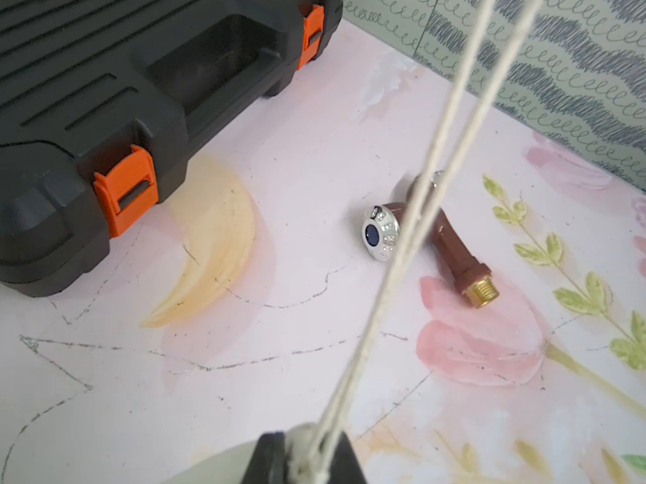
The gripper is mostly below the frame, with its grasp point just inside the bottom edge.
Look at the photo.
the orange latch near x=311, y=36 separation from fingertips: 35 centimetres
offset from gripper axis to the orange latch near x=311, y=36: 1 centimetre right and 6 centimetres up
